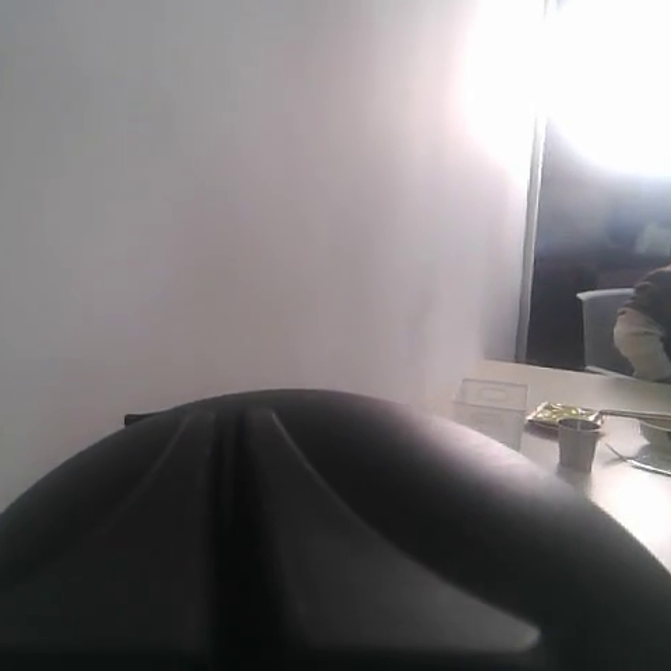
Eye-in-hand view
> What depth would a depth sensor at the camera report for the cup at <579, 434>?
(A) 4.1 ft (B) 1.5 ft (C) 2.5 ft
A
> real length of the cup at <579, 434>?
0.3 ft.
